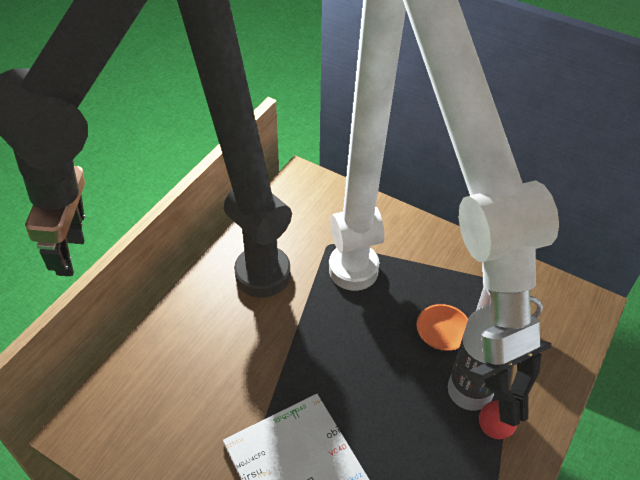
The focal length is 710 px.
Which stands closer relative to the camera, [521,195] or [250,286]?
[521,195]

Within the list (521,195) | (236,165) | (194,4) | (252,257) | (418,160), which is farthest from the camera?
(418,160)

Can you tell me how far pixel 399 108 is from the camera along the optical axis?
1.476 meters

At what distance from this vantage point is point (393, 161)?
1.590 metres

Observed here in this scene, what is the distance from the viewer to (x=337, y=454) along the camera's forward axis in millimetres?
1096

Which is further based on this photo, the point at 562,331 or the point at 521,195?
the point at 562,331

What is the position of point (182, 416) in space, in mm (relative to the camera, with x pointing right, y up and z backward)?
(-224, -288, -1151)

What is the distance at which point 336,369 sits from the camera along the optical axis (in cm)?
120.8

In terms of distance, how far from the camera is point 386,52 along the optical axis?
906 mm

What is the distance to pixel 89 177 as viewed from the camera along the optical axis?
2.346 meters

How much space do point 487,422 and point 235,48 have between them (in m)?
0.676

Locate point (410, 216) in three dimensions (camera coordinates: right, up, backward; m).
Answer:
(0.185, 0.048, -1.442)

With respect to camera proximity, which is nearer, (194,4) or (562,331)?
(194,4)

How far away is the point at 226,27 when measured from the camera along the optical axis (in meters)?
0.865

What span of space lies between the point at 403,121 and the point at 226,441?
2.489 feet

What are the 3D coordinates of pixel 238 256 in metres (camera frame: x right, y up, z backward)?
(-0.153, -0.031, -1.327)

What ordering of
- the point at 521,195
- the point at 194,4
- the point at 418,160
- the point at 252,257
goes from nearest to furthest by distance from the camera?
the point at 521,195 → the point at 194,4 → the point at 252,257 → the point at 418,160

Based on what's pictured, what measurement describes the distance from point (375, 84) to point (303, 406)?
1.738 ft

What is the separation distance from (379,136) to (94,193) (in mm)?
1510

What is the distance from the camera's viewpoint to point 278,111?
257.7 centimetres

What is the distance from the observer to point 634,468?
1723 mm

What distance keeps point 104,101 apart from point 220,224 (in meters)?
1.338

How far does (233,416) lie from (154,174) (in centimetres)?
137.2
